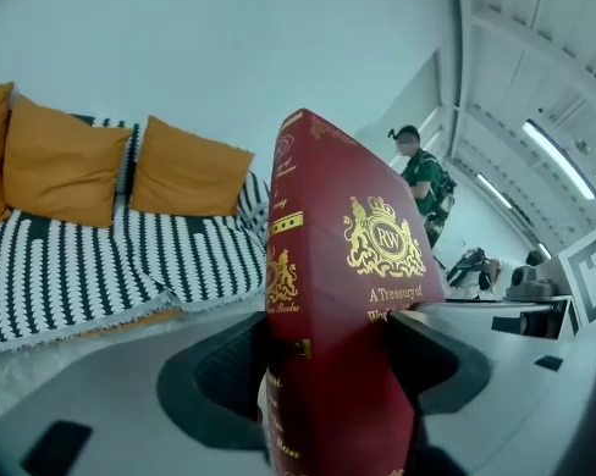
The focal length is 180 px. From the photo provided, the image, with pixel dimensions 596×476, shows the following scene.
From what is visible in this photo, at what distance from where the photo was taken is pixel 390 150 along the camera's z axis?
2.27 metres

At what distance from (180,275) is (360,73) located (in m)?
1.52

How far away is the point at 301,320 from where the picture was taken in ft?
0.23

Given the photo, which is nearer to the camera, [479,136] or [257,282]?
[257,282]

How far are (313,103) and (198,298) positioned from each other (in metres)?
1.20

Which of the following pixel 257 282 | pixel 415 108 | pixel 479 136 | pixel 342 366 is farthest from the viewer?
pixel 479 136

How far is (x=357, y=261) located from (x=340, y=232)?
0.02 m

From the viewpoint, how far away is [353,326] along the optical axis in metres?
0.08

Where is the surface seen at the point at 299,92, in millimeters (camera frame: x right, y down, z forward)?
(-15, -828, 873)

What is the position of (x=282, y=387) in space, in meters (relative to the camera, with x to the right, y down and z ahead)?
(-0.009, 0.065, 0.070)

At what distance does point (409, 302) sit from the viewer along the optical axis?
0.10 m

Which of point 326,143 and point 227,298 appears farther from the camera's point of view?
point 227,298

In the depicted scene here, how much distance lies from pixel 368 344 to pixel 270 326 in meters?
0.05

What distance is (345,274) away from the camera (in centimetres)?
8.6

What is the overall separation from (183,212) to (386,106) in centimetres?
178.3

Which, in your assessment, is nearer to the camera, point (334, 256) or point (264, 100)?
point (334, 256)

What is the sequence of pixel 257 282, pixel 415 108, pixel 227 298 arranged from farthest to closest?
pixel 415 108 > pixel 257 282 > pixel 227 298

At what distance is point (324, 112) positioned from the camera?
108.2 centimetres

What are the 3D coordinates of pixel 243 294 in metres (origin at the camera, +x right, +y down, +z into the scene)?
(-0.242, 0.251, 0.804)

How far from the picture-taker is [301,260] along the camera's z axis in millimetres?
78

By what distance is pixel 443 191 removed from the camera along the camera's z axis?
114.5 cm

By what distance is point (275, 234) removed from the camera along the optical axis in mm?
88

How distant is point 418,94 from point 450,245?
4342mm
